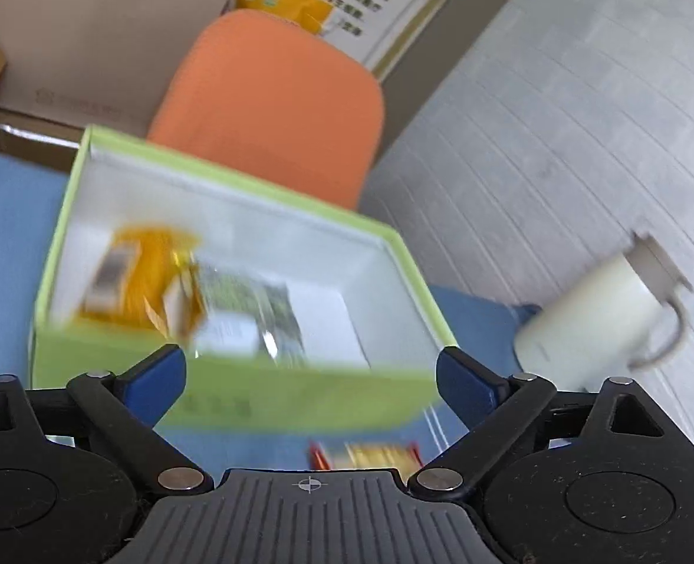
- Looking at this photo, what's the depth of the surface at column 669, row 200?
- 55.5cm
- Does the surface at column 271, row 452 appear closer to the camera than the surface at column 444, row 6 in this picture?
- yep
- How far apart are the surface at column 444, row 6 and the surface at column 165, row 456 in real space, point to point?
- 106.0cm
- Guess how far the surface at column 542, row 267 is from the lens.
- 73.1cm
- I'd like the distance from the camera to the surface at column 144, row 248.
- 26.7cm
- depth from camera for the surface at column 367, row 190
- 115.4cm
